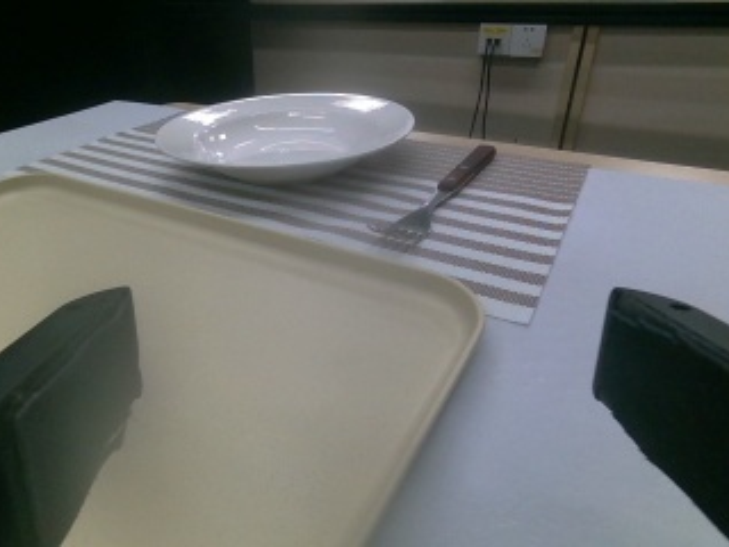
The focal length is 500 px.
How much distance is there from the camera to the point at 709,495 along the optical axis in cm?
7.5

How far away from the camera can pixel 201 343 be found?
21.6 cm

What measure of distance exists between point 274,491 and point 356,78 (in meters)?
1.568

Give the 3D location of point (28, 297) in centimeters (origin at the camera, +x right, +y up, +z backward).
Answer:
(-17.7, -1.3, -24.4)

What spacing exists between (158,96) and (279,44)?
2.297ft

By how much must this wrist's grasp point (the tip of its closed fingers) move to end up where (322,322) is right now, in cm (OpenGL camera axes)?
(-1.8, -1.4, -11.7)

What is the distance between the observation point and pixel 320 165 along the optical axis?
33.2 centimetres

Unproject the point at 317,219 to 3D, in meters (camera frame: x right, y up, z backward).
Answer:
(-0.031, 0.035, -0.326)

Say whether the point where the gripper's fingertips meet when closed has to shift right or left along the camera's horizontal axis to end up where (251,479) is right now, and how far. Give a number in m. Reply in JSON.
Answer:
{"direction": "left", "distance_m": 0.035}

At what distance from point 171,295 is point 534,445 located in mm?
180

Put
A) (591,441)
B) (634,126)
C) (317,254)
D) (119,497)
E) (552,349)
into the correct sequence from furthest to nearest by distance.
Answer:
(634,126)
(317,254)
(552,349)
(591,441)
(119,497)

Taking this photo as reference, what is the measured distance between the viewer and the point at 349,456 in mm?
167

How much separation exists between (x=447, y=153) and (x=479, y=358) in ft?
0.862

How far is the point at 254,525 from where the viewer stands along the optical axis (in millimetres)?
145

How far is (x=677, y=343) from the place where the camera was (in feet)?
0.258

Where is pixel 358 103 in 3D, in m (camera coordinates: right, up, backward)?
(-0.006, 0.157, -0.459)

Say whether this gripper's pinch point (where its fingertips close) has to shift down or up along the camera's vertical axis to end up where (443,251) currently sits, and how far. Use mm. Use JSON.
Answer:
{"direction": "up", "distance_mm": 21}

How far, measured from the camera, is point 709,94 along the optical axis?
48.82 inches

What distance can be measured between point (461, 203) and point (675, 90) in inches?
47.72

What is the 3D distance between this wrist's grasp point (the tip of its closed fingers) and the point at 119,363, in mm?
52

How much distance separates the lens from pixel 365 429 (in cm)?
17.7

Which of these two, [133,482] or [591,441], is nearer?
[133,482]

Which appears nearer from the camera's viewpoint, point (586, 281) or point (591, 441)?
point (591, 441)

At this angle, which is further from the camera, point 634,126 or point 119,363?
point 634,126

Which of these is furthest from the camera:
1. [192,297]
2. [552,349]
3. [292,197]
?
[292,197]

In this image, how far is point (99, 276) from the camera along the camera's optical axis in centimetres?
26.1

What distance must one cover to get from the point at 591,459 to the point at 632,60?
137.9 cm
